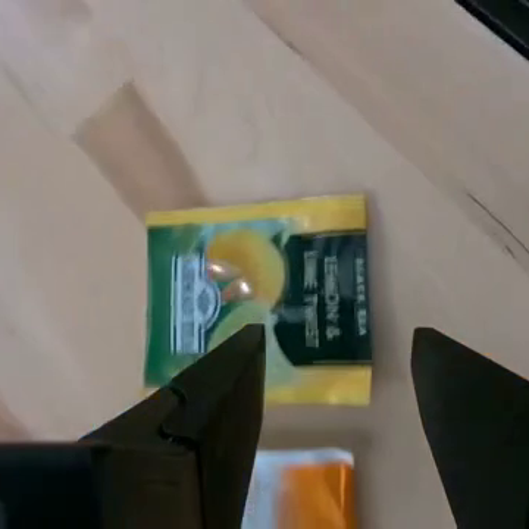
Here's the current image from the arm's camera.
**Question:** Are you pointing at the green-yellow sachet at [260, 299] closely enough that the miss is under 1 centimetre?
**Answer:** no

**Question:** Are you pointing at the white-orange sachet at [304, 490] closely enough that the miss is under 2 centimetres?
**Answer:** no

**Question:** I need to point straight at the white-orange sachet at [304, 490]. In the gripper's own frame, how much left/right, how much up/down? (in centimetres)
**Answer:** left by 1.0, down by 5.8

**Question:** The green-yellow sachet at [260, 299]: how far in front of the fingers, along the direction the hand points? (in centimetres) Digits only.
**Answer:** 4.8

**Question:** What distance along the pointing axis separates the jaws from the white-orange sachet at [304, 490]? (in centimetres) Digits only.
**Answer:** 1.8

